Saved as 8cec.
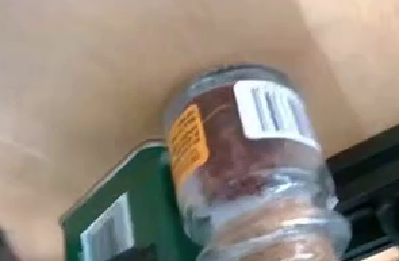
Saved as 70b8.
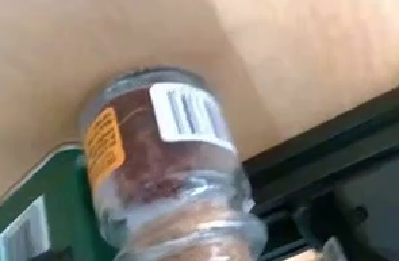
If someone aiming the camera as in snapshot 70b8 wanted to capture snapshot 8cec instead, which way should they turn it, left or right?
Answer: Left
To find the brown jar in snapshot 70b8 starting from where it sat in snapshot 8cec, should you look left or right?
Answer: Left
